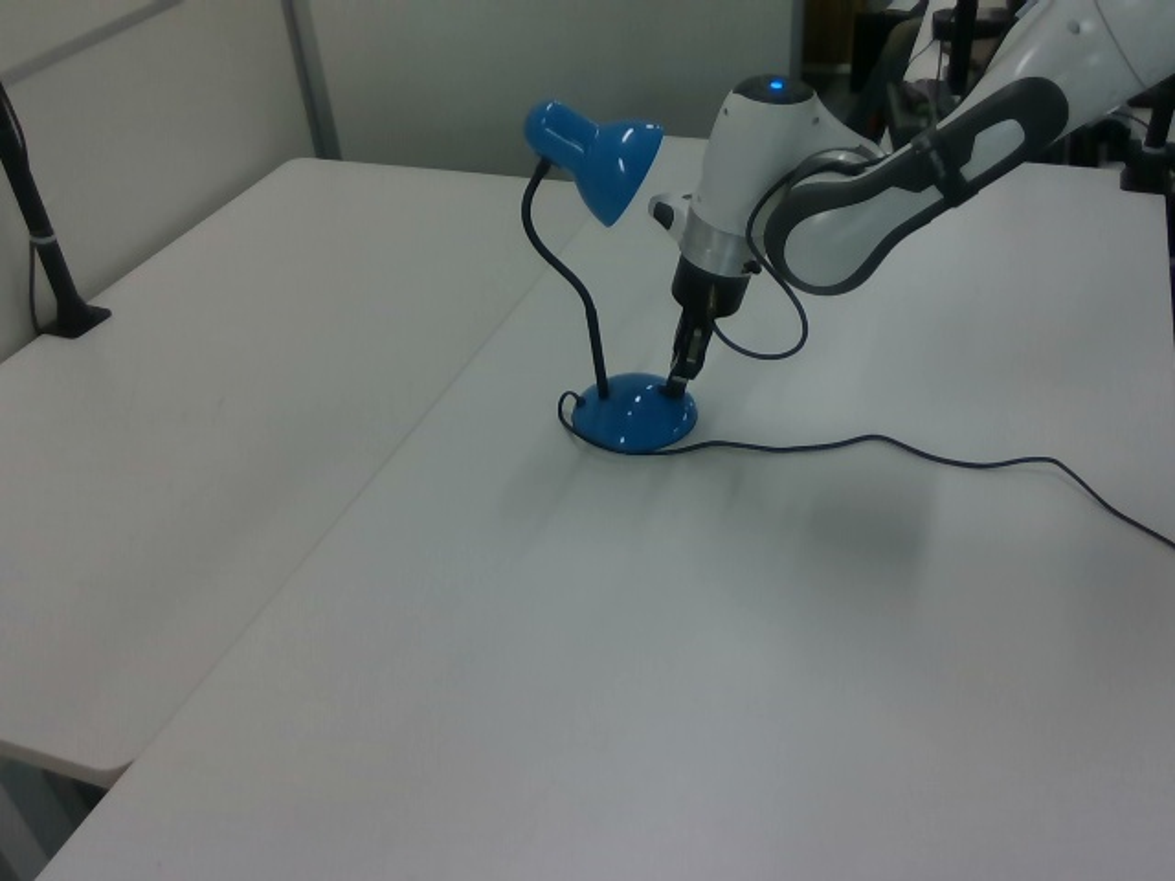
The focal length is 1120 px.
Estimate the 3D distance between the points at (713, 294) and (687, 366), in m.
0.079
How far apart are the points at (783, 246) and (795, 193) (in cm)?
4.7
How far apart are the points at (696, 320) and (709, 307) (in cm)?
2.0
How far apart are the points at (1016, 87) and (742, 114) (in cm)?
23.1
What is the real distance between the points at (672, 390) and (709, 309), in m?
0.129
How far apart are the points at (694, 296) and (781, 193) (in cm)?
13.6
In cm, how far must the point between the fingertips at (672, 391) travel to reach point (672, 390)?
1.8
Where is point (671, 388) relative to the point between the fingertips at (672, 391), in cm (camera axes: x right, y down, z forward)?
-0.4, -0.3, -2.1
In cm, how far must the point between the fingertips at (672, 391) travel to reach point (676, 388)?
2.2
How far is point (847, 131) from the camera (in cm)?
101.0
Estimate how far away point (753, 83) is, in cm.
99.9
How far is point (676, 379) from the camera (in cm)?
120.3
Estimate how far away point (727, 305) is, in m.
1.115
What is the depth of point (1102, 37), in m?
0.848
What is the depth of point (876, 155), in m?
1.013
